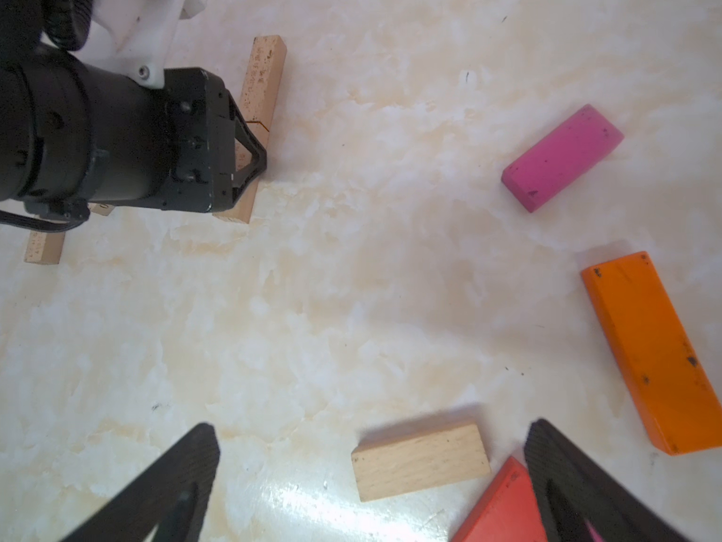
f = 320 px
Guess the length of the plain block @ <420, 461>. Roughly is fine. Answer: 8 cm
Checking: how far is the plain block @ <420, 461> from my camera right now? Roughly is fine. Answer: 18 cm
